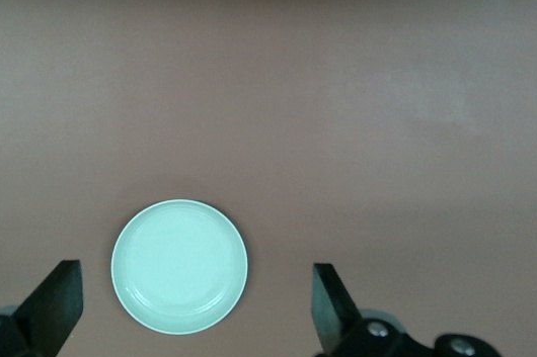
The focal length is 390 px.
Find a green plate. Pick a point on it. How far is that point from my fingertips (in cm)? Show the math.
Where the fingertips would meet: pixel (200, 271), depth ≈ 16.4 cm
Green plate: pixel (179, 267), depth ≈ 58.9 cm
Forward = object depth - fingertip depth = 58.9 - 16.4 = 42.5 cm
Right of the fingertips ≈ -5.9 cm
Down from the fingertips ≈ 14.9 cm
Distance = √(forward² + right² + down²) = √(42.5² + (-5.9)² + 14.9²) = 45.4 cm
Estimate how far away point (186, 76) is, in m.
0.60
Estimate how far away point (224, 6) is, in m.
0.60
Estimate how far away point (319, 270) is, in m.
0.14
